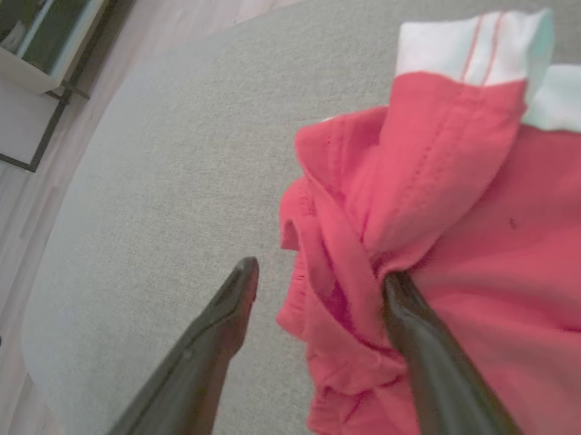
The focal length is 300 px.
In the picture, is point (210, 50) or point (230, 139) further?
point (210, 50)

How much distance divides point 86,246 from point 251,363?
310 mm

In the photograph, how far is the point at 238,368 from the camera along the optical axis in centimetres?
18.0

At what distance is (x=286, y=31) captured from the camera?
0.285 metres

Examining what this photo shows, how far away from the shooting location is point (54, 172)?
5.806ft

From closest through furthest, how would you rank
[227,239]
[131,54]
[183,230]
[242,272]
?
[242,272] < [227,239] < [183,230] < [131,54]

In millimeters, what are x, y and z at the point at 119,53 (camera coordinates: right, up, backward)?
(-992, 953, -1848)

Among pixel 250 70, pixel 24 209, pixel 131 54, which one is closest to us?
pixel 250 70

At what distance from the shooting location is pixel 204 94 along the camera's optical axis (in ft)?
1.076

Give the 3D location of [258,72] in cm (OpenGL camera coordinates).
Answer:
(-2.8, 13.0, -28.2)

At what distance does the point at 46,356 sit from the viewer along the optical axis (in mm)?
369

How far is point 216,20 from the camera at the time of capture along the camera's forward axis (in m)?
1.281

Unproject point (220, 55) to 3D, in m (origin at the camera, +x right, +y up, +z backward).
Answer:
(-0.076, 0.176, -0.344)

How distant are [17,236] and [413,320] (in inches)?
94.84

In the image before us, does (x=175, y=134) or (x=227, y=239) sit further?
(x=175, y=134)

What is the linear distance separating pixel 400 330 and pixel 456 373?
1.9cm

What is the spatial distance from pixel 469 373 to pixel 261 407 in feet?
0.468

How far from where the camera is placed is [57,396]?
0.328 meters

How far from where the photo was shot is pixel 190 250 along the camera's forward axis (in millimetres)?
245

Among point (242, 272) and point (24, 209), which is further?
point (24, 209)

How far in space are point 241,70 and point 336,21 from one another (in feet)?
0.336

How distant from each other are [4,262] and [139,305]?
216.5 centimetres

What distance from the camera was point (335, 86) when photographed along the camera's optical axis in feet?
0.704
